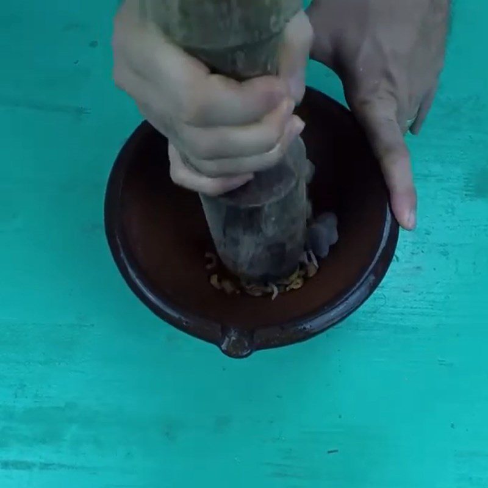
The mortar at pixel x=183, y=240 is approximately seven inches in width.
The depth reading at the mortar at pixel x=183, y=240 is twenty-nine inches.
